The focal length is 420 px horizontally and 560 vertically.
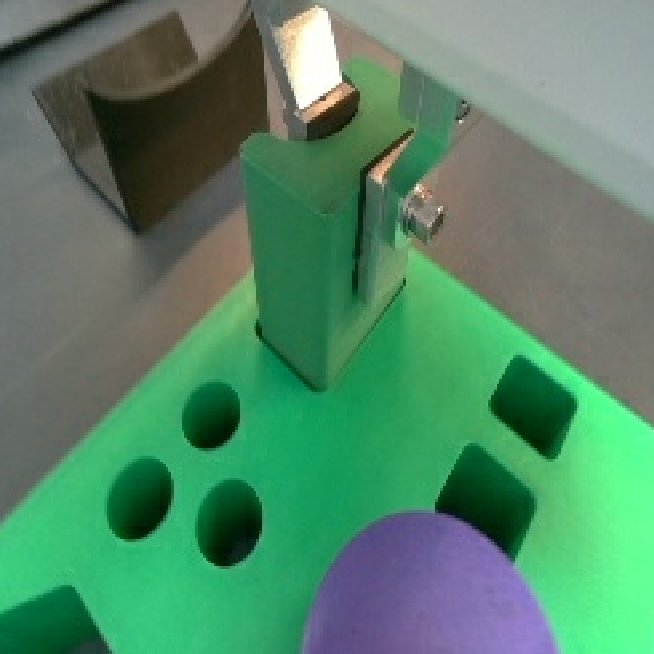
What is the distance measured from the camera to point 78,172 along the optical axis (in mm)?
298

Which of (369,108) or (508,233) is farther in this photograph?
(508,233)

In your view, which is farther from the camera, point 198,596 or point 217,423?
point 217,423

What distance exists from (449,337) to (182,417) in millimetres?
109

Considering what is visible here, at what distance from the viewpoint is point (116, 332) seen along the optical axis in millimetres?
234

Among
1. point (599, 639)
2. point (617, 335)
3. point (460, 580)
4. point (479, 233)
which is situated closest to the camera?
point (460, 580)

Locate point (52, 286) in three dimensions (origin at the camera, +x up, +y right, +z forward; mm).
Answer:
(18, -166, 248)

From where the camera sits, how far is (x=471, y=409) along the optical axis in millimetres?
159

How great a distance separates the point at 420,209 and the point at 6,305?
9.77 inches

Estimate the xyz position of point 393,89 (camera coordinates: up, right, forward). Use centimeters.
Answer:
(6.1, 2.3, 14.4)

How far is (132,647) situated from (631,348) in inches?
10.32

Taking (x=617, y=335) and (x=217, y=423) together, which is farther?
(x=617, y=335)

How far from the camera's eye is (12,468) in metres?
0.20

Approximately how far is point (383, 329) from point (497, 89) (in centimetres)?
11.2

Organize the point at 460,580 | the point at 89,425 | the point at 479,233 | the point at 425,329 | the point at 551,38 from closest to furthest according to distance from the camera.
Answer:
the point at 551,38, the point at 460,580, the point at 425,329, the point at 89,425, the point at 479,233

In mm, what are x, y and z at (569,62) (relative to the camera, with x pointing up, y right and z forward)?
(29, 35, 60)

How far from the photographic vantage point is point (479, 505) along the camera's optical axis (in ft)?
0.55

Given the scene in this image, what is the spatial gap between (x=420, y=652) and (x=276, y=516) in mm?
70

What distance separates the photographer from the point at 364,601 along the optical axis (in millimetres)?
81

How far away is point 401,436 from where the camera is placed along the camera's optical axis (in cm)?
15.3

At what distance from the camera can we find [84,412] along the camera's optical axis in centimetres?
21.0

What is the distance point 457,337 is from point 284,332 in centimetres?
7.2

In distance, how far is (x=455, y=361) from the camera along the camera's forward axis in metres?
0.17
